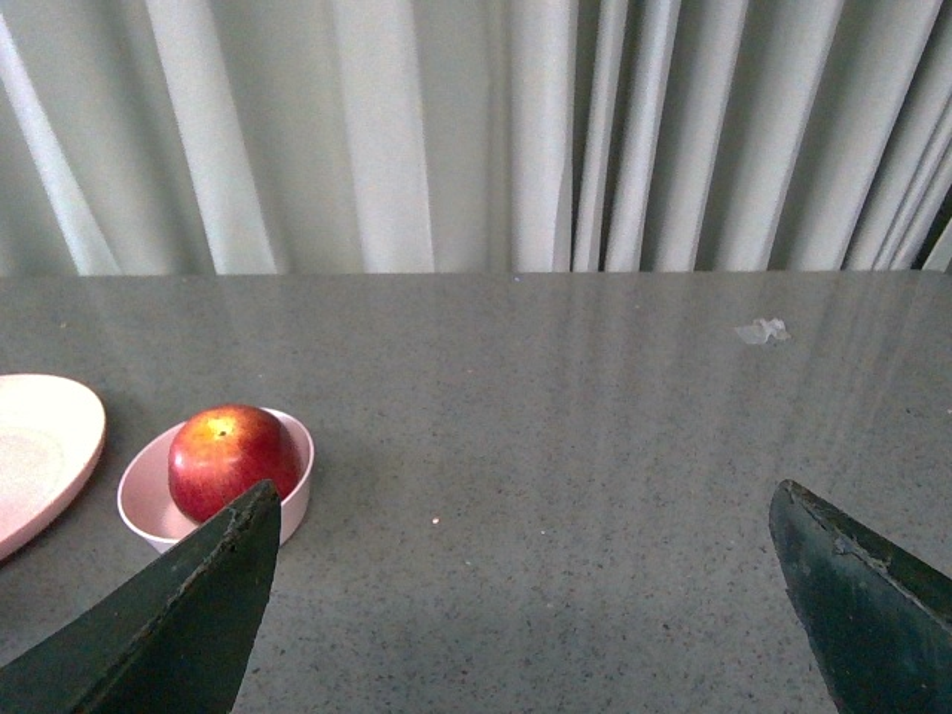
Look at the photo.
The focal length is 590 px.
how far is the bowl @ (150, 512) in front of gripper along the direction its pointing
19.7 cm
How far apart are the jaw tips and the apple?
28.9 cm
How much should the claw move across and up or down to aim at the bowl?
21.3 cm left and 19.6 cm down
